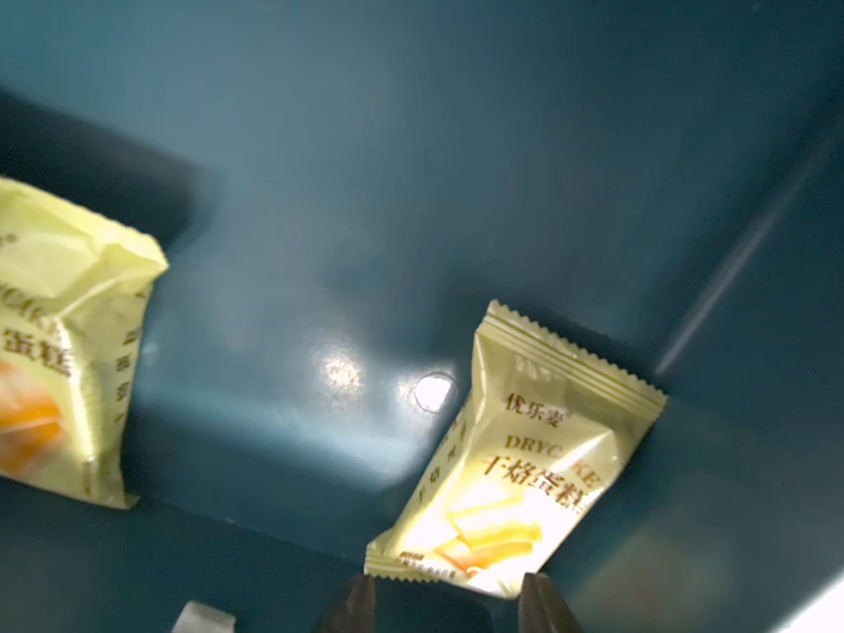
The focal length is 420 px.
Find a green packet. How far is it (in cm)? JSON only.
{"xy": [556, 417], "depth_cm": 10.1}
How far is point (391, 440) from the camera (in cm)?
12.3
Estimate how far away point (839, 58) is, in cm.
9.0
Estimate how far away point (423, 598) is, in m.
0.145
